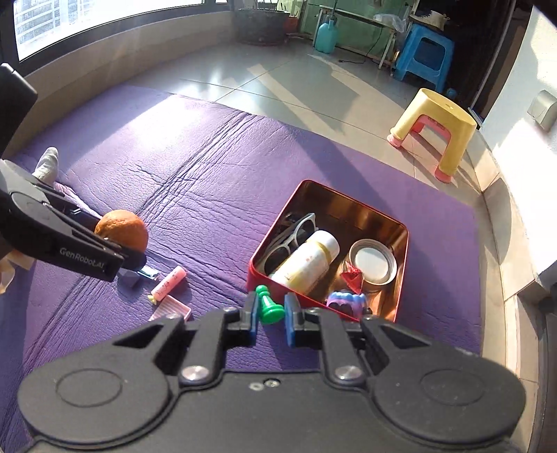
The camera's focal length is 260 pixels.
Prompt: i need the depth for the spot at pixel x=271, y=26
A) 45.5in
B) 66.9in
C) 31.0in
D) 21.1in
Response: A) 45.5in

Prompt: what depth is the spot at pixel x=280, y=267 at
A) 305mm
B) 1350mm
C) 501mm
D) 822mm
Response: A) 305mm

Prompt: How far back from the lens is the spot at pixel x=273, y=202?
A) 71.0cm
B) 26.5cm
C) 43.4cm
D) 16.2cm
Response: C) 43.4cm

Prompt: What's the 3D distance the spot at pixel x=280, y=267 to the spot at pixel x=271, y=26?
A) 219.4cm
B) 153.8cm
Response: B) 153.8cm

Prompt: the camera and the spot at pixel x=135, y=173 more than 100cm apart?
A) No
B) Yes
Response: A) No

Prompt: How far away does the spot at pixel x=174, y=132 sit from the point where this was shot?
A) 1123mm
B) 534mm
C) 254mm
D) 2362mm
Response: B) 534mm

